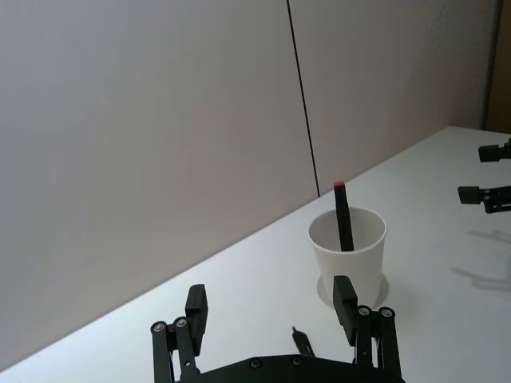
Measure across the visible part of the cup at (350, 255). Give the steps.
Physical size ≈ 7.6 cm
Endpoints: (314, 252), (382, 259)
Size in the image = √((382 − 314)² + (259 − 252)²) = 68 px
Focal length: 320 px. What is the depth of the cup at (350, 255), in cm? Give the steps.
Distance = focal length × physical size / size in the image = 320 × 7.6 / 68 = 35.8 cm
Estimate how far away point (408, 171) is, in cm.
65.6
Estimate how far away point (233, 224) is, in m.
0.568
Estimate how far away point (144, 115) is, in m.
0.434
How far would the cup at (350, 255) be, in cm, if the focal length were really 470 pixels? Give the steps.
Distance = focal length × physical size / size in the image = 470 × 7.6 / 68 = 52.5 cm
